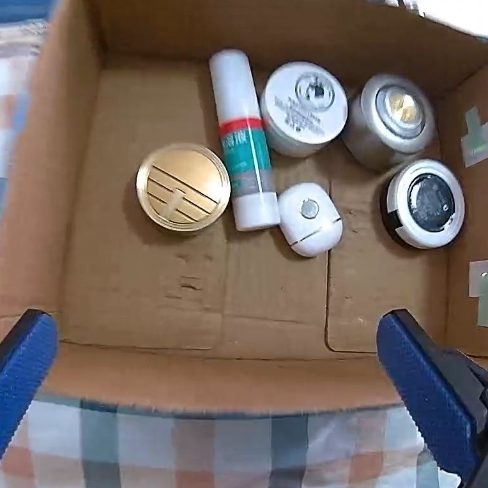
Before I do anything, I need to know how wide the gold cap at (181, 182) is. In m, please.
0.06 m
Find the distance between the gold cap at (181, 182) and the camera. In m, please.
0.26 m
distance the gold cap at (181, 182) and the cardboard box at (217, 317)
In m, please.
0.10 m
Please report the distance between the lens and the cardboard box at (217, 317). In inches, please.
11 in
